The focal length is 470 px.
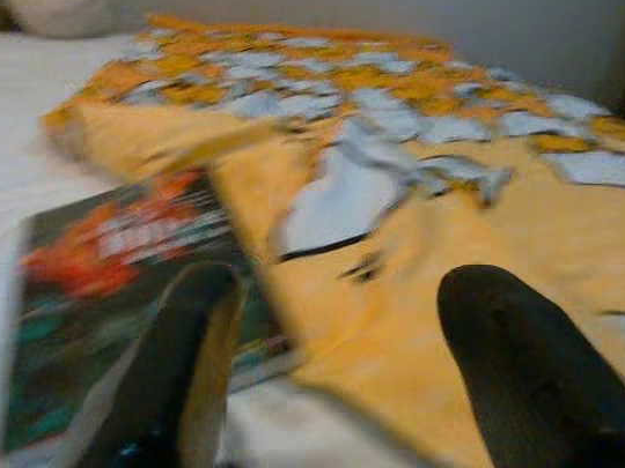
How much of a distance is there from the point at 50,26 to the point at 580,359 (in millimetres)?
1142

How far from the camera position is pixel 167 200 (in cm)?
33.4

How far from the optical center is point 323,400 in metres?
0.202

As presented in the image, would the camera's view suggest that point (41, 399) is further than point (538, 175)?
No

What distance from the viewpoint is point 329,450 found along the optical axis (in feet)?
0.610

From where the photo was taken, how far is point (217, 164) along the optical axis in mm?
367

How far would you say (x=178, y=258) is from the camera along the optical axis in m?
0.283

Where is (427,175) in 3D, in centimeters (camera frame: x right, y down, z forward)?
(8.2, -4.2, 33.5)

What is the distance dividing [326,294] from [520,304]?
0.569 feet

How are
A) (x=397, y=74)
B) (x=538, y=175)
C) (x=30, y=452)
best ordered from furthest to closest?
(x=397, y=74) → (x=538, y=175) → (x=30, y=452)

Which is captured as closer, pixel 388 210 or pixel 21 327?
pixel 21 327

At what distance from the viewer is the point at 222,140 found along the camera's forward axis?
38.6 centimetres

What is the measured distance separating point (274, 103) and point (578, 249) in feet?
1.404

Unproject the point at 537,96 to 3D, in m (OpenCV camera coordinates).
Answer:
(0.363, -0.222, 0.764)

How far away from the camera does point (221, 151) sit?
37.9 cm

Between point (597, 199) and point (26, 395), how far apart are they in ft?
1.516

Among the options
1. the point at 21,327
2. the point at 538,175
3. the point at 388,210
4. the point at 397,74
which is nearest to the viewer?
the point at 21,327

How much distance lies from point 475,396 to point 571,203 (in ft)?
1.268

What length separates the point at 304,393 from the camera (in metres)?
0.205

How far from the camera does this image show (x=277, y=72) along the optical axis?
2.633ft

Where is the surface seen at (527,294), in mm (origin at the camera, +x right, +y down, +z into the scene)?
(38, 11, 82)

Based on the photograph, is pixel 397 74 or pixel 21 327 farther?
pixel 397 74

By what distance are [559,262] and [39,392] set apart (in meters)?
0.327
